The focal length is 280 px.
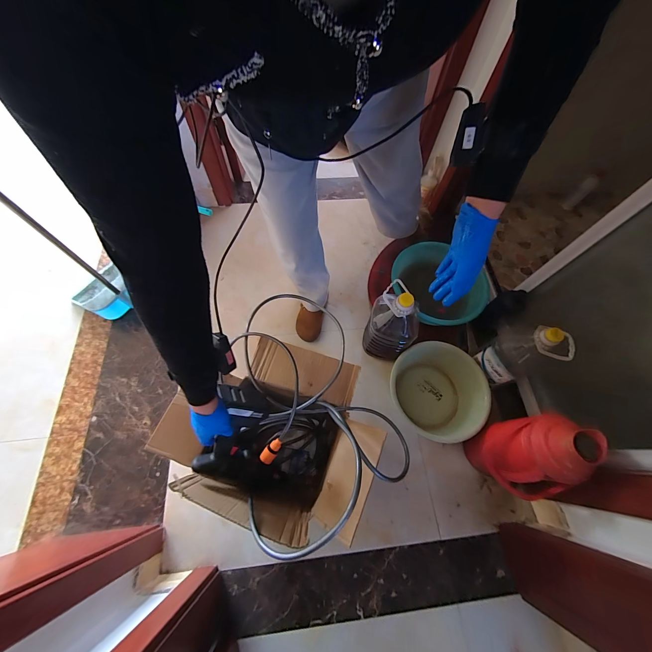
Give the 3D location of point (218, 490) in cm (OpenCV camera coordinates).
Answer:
(-23.7, 36.5, 62.0)

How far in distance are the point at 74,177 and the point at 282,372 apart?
0.587 m

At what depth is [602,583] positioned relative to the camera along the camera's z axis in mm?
640

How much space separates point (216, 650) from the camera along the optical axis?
63.3 cm

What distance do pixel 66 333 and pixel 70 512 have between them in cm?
63.1

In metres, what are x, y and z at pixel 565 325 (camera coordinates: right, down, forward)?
(0.703, -0.001, 0.822)

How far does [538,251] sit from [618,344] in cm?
70.6

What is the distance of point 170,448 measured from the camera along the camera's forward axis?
64.1cm

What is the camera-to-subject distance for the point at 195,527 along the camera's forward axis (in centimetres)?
80.2

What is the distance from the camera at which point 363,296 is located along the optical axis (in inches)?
45.02

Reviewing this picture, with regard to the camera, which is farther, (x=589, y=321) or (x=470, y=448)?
(x=470, y=448)

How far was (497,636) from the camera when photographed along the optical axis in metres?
0.747

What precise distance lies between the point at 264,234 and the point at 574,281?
102.2 centimetres

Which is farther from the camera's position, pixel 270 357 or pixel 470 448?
pixel 470 448

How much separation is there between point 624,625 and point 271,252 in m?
1.364

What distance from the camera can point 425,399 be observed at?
969 mm

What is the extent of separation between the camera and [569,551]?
71.7 cm

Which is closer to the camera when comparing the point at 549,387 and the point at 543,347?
the point at 543,347

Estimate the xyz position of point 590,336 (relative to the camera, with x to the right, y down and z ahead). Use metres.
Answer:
(0.722, 0.029, 0.765)

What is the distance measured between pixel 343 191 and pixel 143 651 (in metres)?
1.538

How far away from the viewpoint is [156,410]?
0.934m

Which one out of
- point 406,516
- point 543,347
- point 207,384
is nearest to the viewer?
point 207,384

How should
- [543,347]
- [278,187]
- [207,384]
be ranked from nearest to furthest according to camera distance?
[207,384]
[278,187]
[543,347]
